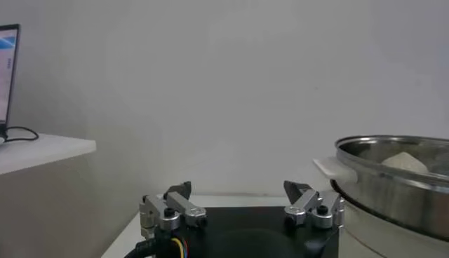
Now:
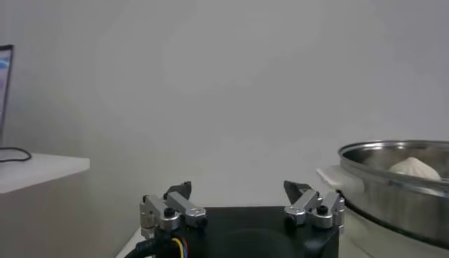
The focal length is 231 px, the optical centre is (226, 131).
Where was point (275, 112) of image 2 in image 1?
[276, 103]
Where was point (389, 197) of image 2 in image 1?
[379, 188]
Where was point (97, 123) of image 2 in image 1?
[100, 106]
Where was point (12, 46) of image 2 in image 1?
[18, 26]
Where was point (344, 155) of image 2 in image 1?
[340, 147]
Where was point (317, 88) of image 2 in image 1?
[318, 81]
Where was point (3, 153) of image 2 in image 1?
[10, 132]
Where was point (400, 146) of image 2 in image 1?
[394, 141]
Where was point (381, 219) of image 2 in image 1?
[371, 207]
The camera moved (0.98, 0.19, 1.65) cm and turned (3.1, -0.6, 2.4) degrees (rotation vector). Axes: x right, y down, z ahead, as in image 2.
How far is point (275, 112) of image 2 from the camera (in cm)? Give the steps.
Same point in image 1: (276, 103)
Lens distortion: small
Without the rotation = (276, 103) rotated by (-3.1, 0.6, -2.4) degrees = (277, 113)
Disparity in x = 277 - 275 = 2 px, too small to triangulate
Depth by eye ≈ 64.6 cm
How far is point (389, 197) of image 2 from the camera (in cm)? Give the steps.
Same point in image 1: (379, 188)
Lens distortion: small
Without the rotation = (379, 188) rotated by (-3.1, 0.6, -2.4) degrees = (387, 195)
Disparity in x = 387 - 389 = -2 px, too small to triangulate
Depth by eye ≈ 28.2 cm
